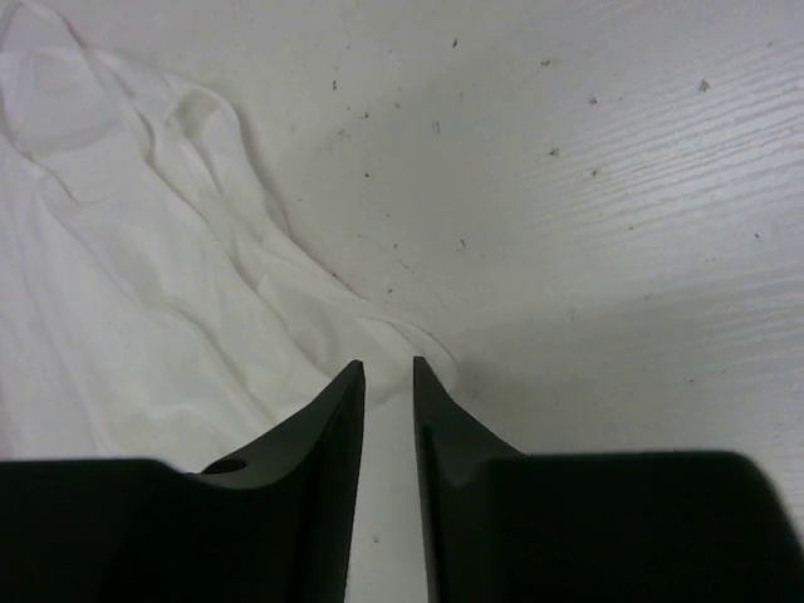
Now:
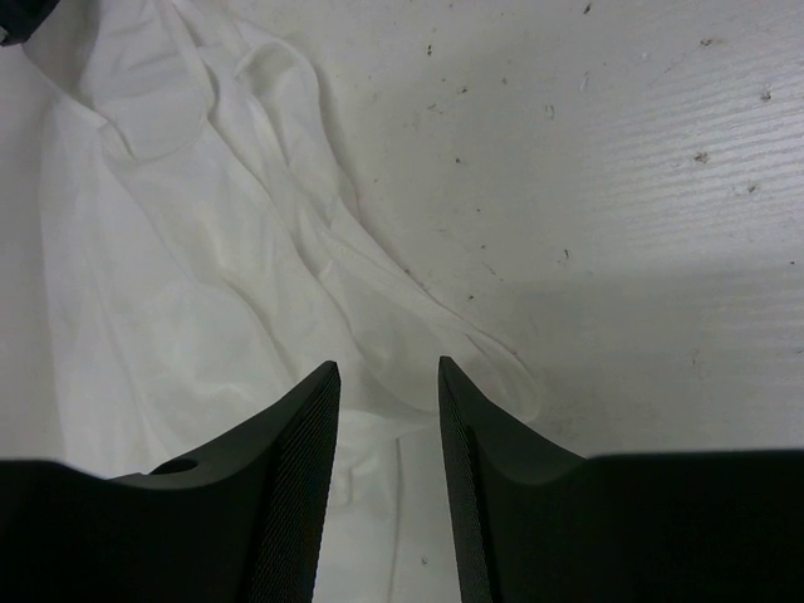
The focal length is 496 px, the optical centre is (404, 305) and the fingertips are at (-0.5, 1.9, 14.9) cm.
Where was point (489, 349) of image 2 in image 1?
[411, 334]
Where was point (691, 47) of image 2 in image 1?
[535, 67]
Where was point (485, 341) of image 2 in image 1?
[406, 327]
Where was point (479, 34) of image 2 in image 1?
[373, 69]
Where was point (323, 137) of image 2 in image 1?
[249, 167]
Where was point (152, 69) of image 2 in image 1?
[89, 121]
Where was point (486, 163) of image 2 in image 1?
[390, 175]
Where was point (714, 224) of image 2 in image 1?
[571, 204]
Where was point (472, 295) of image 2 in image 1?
[391, 289]
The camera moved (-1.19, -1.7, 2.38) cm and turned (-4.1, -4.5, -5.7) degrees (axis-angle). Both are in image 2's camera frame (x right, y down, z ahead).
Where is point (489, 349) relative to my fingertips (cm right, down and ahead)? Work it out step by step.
In image 1: (411, 334)
Lens distortion: small
With the camera's turn undone = (411, 334) rotated by (4.1, 4.5, 5.7) degrees = (449, 301)
Shift in y = 301 - 349 = -48 px
Pixels from centre = 301 - 305 = -4 px
Depth = (focal length · move down - pixels from centre · move ahead) / shift = (496 · (-1.7) - (-4) · 2.38) / (-48) = (-843.2 - (-9.52)) / (-48) = -833.68 / (-48) = 17.4 cm
Right of the camera = (x - centre x) · depth / focal length = (489 - 404) · 17.4 / 496 = 3.0 cm
Down from the camera = (y - centre y) · depth / focal length = (349 - 305) · 17.4 / 496 = 1.5 cm
Offset = (right, down, depth) - fingertips = (3.0, 1.5, 17.4) - (-0.5, 1.9, 14.9) = (3.5, -0.4, 2.5) cm
Would the fingertips close on that exact spot? no
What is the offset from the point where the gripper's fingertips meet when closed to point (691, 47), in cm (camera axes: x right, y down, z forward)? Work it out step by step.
In image 1: (535, 67)
Lens distortion: small
With the camera's turn undone = (535, 67) rotated by (4.1, 4.5, 5.7) degrees = (610, 32)
Shift in x = 610 - 691 = -81 px
Pixels from centre = 610 - 404 = 206 px
Depth = (focal length · move right - pixels from centre · move ahead) / shift = (496 · (-1.19) - 206 · 2.38) / (-81) = (-590.24 - 490.28) / (-81) = -1080.52 / (-81) = 13.3 cm
Right of the camera ≈ 7.8 cm
Down from the camera ≈ -7.1 cm
Offset = (right, down, depth) - fingertips = (7.8, -7.1, 13.3) - (-0.5, 1.9, 14.9) = (8.3, -9.0, -1.6) cm
Would the fingertips close on that exact spot? no
